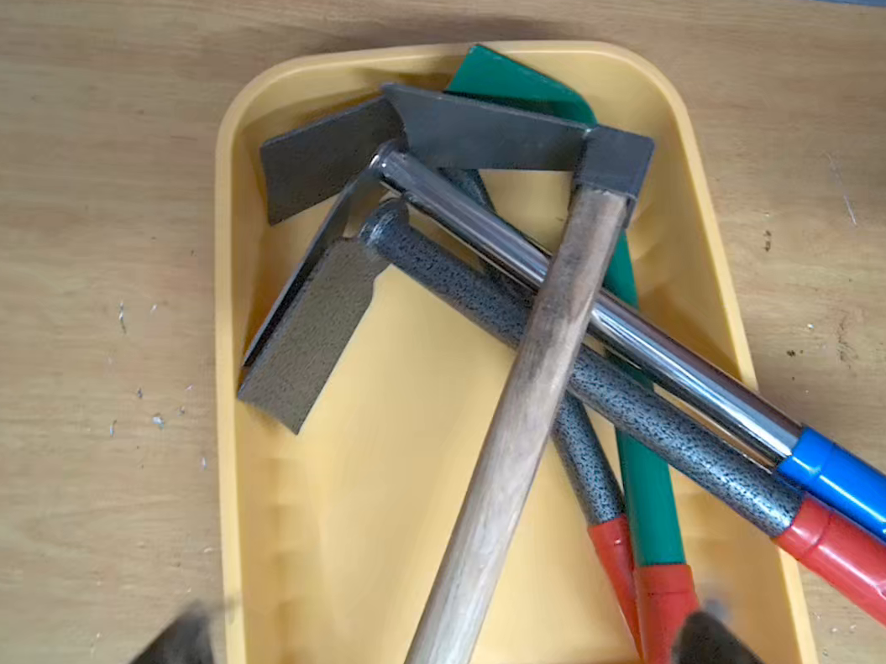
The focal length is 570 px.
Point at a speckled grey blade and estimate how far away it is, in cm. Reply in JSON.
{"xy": [286, 377], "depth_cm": 28.3}
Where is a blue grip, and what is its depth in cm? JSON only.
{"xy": [824, 468], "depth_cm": 23.4}
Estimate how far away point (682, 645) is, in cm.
9.2
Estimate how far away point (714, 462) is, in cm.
24.1
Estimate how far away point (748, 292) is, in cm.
36.0
